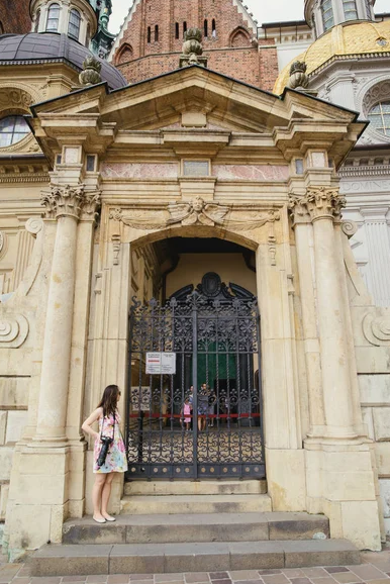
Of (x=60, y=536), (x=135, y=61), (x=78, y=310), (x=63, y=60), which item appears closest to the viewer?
(x=60, y=536)

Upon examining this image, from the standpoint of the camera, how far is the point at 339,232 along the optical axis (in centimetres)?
657

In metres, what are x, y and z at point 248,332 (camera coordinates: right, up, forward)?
(0.81, -0.63, 6.55)

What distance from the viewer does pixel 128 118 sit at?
22.6 feet

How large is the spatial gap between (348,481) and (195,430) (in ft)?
6.69

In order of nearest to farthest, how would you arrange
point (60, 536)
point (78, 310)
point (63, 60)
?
point (60, 536) < point (78, 310) < point (63, 60)

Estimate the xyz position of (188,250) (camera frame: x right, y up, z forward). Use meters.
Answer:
(-0.22, 1.42, 14.56)

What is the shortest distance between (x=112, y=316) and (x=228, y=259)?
8797mm

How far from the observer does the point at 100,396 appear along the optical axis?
590 centimetres

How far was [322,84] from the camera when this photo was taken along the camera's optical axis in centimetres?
1779

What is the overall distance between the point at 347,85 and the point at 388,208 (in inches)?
240

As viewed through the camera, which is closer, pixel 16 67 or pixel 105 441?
pixel 105 441

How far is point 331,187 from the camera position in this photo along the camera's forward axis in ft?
21.3

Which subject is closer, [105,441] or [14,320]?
[105,441]

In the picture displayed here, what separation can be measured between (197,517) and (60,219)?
14.5 ft

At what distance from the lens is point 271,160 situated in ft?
22.6

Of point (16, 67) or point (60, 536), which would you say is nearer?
point (60, 536)

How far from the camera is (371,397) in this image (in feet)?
19.6

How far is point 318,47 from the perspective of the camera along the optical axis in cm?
1875

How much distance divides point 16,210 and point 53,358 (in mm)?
8026

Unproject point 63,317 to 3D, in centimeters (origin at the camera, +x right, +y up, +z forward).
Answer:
(-180, -35, 584)

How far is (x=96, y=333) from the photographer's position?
611cm

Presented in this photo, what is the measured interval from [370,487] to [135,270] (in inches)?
297
